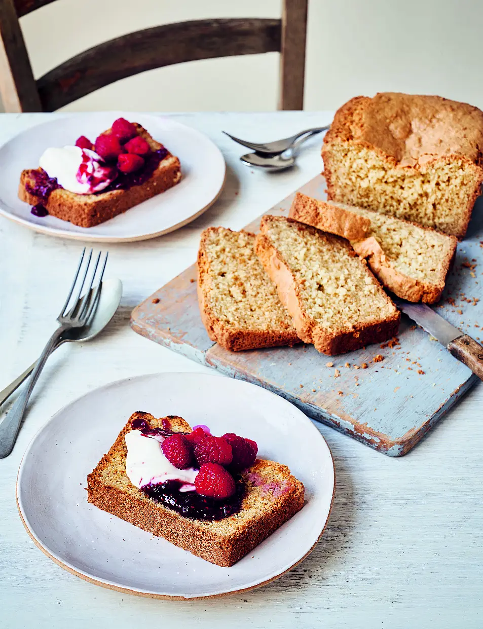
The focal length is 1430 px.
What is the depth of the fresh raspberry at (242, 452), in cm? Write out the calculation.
Edge pixels: (234, 433), (234, 471)
Physical size ≈ 2.6 cm
Apparent size = 471 − 433 = 38 px
Depth = focal length × physical size ÷ apparent size = 1430 × 2.6 ÷ 38 = 97.8 cm
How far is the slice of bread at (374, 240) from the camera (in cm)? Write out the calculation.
Edge pixels: (289, 215), (450, 265)
Physical size ≈ 13.9 cm
Apparent size = √((450 − 289)² + (265 − 215)²) = 169 px
Depth = focal length × physical size ÷ apparent size = 1430 × 13.9 ÷ 169 = 117.6 cm
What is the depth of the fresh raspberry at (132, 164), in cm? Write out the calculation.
Edge pixels: (117, 163), (144, 163)
Physical size ≈ 2.3 cm
Apparent size = 144 − 117 = 27 px
Depth = focal length × physical size ÷ apparent size = 1430 × 2.3 ÷ 27 = 121.8 cm
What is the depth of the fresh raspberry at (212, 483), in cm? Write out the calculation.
Edge pixels: (194, 482), (235, 483)
Physical size ≈ 2.7 cm
Apparent size = √((235 − 194)² + (483 − 482)²) = 41 px
Depth = focal length × physical size ÷ apparent size = 1430 × 2.7 ÷ 41 = 94.2 cm
